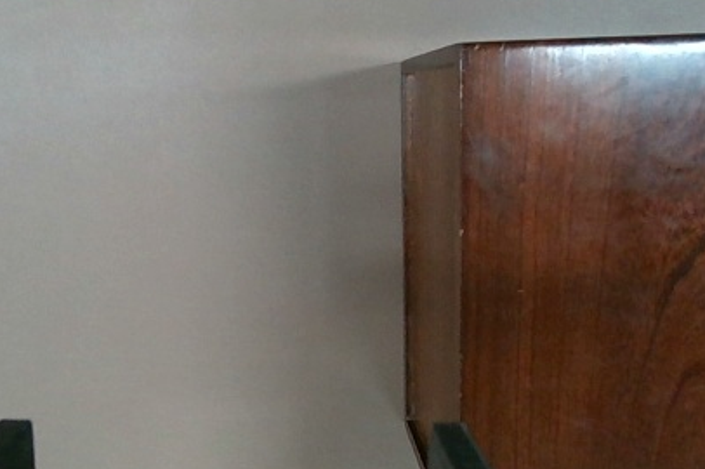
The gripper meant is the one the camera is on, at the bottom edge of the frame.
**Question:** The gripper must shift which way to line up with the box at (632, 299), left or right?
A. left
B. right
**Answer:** B

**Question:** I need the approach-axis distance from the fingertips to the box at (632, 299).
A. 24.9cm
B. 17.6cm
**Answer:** A

